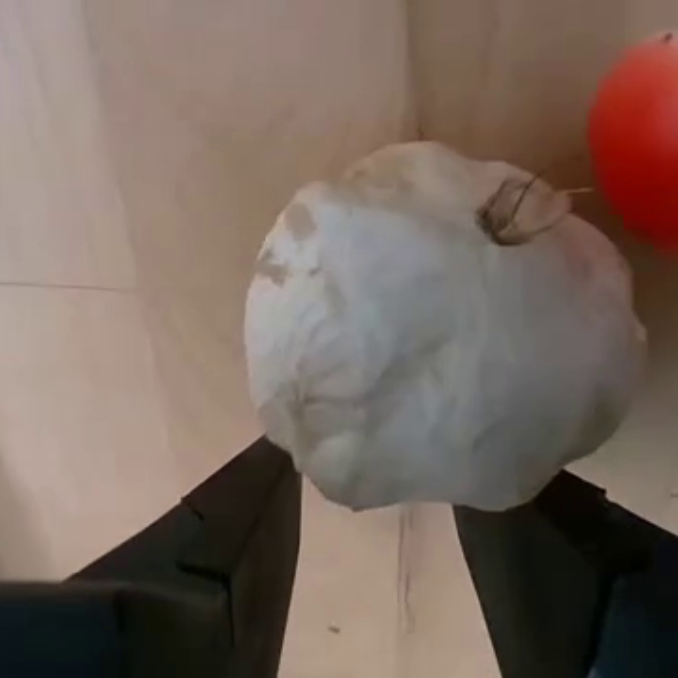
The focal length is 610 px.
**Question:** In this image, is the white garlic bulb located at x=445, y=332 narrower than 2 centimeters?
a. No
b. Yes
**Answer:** a

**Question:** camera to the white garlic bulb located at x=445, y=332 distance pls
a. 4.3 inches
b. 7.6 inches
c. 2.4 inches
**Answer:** c

